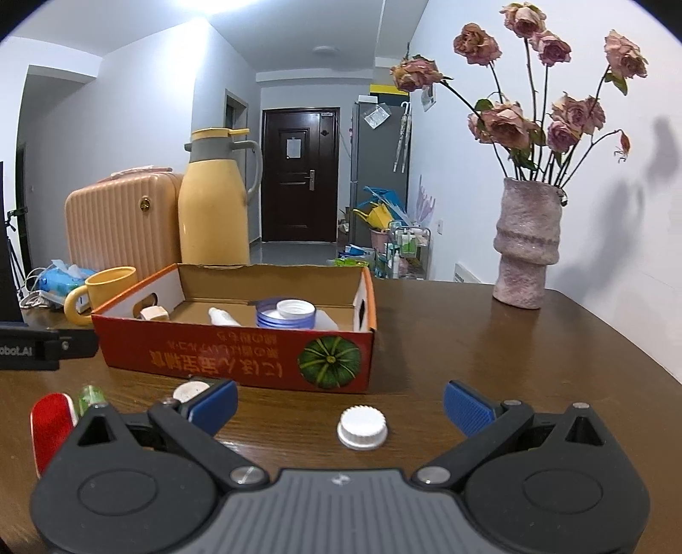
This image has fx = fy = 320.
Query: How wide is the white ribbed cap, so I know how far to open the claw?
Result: about 42 millimeters
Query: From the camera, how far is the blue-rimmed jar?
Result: about 329 millimeters
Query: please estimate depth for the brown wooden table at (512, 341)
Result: about 420 millimeters
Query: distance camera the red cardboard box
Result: about 293 millimeters
